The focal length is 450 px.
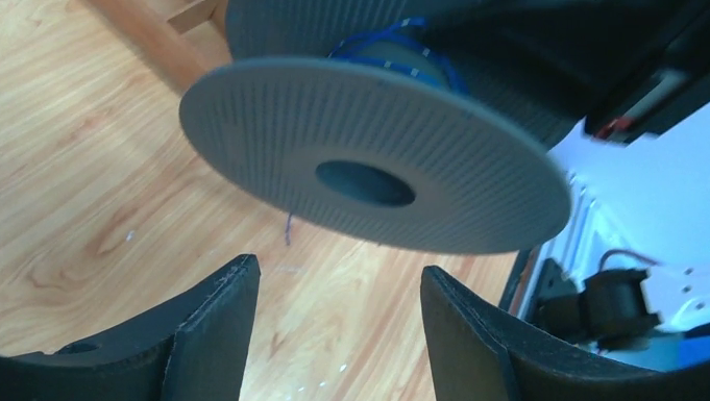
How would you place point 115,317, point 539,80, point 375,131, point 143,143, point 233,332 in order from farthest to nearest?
point 143,143 → point 115,317 → point 539,80 → point 375,131 → point 233,332

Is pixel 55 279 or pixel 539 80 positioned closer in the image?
pixel 539 80

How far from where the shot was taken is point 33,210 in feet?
1.037

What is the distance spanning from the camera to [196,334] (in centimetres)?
8.7

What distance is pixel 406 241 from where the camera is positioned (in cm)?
29.5

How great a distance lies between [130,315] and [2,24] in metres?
0.254

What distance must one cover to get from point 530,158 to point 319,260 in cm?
30.1

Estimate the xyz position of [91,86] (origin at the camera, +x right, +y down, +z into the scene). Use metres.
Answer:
(-0.223, -0.096, 0.373)

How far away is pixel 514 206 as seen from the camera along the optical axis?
0.665ft

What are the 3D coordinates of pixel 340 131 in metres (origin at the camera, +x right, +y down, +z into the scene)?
(-0.006, -0.028, 0.184)

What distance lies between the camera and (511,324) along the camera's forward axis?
9.4cm

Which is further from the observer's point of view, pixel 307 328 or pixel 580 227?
pixel 580 227

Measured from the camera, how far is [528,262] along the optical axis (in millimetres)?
642

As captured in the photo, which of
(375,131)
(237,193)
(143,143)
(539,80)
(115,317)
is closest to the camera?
(375,131)

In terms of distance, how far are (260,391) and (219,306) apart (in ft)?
0.967

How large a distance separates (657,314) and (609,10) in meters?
0.418

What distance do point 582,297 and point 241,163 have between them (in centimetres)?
47.3

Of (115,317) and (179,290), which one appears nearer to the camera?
(115,317)

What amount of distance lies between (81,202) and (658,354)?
2.488 ft

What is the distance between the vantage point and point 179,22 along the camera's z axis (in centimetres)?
41.1

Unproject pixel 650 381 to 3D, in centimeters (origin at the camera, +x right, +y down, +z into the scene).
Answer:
(2.9, 1.8, 4.4)

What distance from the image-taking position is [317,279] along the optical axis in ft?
1.413

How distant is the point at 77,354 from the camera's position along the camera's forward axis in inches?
2.52
